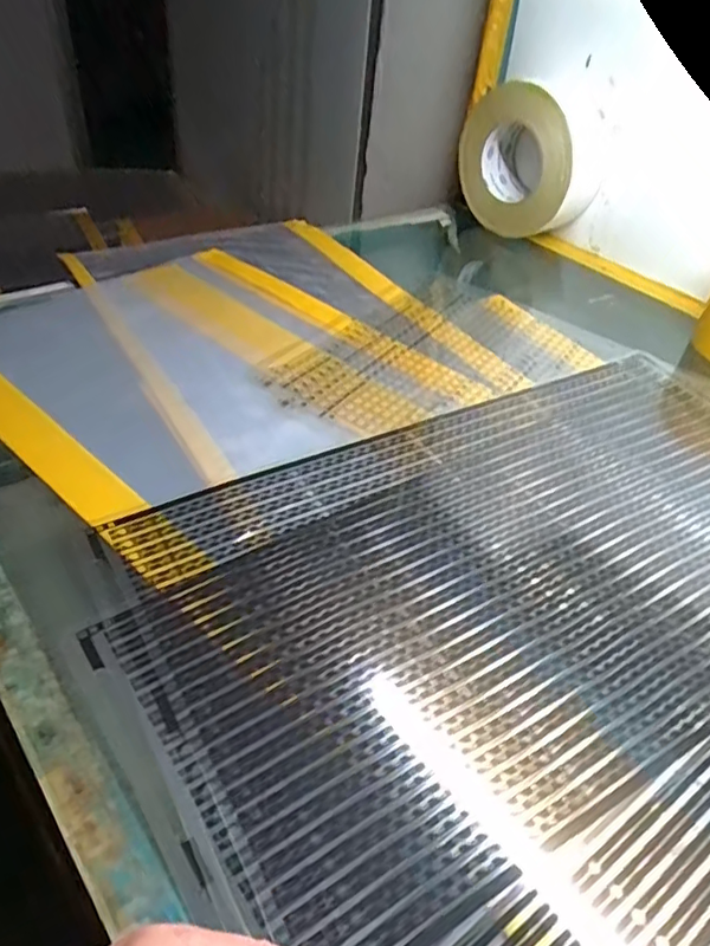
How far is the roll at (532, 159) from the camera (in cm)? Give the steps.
Edges: (529, 81), (529, 237)
Real size ≈ 15.7 cm
Apparent size = 237 - 81 = 156 px
Focal length ≈ 670 px
Depth = focal length * real size / apparent size = 670 * 15.7 / 156 = 67.4 cm
